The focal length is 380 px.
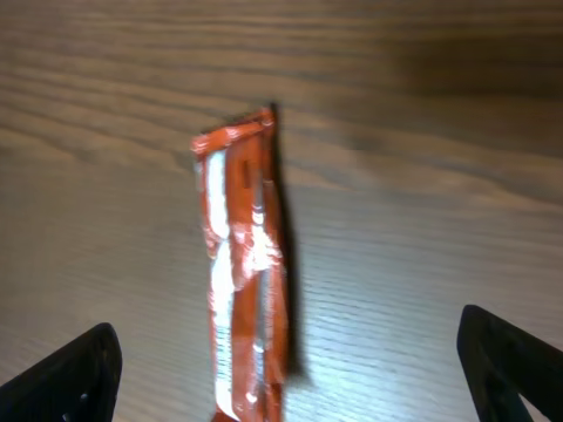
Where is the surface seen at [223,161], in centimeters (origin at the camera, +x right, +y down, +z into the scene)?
(-3.1, -2.6, 20.2)

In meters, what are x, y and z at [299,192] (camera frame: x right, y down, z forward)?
(0.010, -0.010, 0.212)

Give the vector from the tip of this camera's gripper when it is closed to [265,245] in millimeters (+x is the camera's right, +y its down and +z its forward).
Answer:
(-7, -16, 104)

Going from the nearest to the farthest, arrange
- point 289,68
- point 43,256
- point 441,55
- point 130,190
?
point 441,55 < point 289,68 < point 130,190 < point 43,256

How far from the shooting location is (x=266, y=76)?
21.4cm

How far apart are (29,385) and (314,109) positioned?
0.176 m

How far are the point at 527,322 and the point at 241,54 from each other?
0.670 feet

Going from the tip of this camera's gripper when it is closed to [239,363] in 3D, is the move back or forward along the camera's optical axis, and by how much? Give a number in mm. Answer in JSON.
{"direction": "forward", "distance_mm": 103}

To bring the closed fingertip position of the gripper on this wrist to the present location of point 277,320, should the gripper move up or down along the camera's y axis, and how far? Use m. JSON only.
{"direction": "down", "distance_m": 0.023}

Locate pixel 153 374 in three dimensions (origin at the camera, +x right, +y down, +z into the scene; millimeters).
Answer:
(-85, 108, 251)

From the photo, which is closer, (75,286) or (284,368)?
(284,368)

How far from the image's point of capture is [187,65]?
229 mm

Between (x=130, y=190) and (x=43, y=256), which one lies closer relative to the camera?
(x=130, y=190)

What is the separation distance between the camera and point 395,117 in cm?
19.4

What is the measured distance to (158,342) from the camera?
0.811ft

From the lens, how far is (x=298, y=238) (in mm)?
214

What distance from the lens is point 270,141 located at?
21.1 centimetres

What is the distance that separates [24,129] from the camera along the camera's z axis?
27.3 centimetres

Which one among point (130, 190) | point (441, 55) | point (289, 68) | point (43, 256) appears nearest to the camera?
point (441, 55)

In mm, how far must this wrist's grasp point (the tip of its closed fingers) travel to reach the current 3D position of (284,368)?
118

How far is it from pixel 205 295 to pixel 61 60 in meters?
0.190

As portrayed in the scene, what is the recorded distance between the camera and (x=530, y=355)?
6.9 cm

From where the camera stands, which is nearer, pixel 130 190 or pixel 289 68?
pixel 289 68

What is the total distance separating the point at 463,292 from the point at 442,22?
5.23 inches

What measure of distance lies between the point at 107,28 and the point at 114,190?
10.6cm

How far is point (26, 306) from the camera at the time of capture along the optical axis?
0.283 metres

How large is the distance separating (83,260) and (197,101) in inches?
5.42
